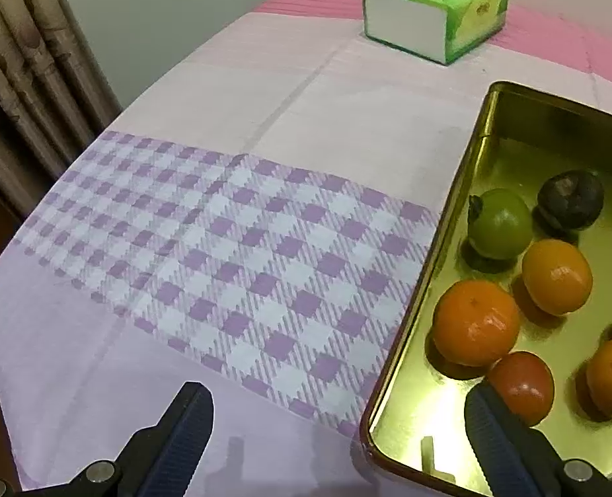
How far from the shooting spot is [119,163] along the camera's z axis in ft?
1.039

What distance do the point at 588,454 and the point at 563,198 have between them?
0.140 m

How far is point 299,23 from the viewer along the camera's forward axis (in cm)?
42.3

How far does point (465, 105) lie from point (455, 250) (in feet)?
0.476

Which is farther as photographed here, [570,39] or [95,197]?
[570,39]

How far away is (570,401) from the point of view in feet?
0.514

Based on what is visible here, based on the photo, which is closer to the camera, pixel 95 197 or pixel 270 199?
pixel 270 199

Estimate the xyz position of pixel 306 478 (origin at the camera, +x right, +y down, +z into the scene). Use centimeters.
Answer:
(-0.1, 10.2, 16.1)

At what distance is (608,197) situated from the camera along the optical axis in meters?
0.220

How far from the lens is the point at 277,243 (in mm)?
236

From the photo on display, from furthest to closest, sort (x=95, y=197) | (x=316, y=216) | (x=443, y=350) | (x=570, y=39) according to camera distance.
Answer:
(x=570, y=39), (x=95, y=197), (x=316, y=216), (x=443, y=350)

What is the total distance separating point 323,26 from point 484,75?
0.191m

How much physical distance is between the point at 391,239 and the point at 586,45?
376mm

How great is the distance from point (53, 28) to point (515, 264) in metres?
1.109

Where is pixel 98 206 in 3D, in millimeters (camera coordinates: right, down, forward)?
(-163, -35, 290)

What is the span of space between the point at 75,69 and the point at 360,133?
97.2 cm

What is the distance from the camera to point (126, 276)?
244 millimetres

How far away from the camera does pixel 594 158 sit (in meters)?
0.229

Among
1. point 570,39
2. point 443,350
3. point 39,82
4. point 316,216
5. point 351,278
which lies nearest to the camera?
point 443,350

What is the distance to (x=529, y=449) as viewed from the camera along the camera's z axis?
0.237ft

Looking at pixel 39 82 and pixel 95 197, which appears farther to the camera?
pixel 39 82

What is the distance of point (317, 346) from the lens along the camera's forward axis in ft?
0.647

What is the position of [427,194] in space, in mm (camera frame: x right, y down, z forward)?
(74, -34, 243)
